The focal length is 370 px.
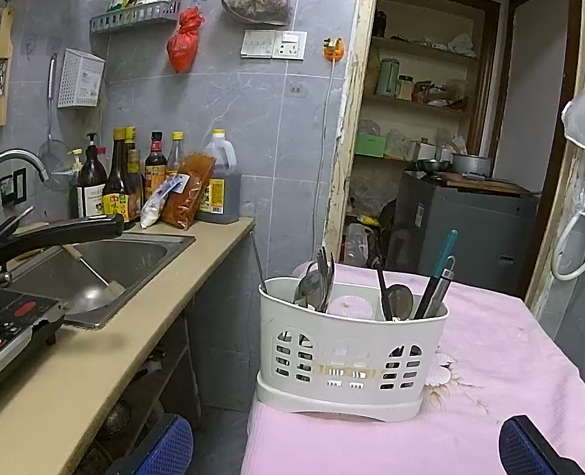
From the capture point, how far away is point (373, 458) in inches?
11.88

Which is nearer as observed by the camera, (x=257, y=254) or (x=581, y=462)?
(x=581, y=462)

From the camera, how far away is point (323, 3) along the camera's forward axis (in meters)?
0.876

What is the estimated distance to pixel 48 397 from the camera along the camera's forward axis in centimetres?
32.8

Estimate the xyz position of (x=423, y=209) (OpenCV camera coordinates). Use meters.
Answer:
(0.509, -0.121, 1.401)

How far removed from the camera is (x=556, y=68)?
1.205 metres

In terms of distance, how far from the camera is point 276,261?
1095 millimetres

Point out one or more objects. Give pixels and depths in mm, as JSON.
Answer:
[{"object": "steel sink", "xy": [111, 266], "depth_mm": 841}, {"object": "white slotted utensil caddy", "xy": [349, 360], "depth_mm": 329}, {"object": "doorway", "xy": [449, 134], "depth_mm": 2114}]

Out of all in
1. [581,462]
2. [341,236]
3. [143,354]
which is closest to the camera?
[581,462]

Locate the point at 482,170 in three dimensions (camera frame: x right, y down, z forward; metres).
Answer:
(0.856, -0.343, 1.545)

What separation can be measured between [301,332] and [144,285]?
38.4cm

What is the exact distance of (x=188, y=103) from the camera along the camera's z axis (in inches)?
39.08

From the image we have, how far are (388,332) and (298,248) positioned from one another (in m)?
0.768

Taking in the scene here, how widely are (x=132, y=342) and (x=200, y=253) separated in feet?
1.110

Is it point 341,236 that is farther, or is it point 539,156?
point 539,156

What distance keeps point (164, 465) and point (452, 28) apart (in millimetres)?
2556

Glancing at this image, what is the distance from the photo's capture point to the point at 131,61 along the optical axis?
0.967m

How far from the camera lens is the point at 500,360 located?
0.466 m
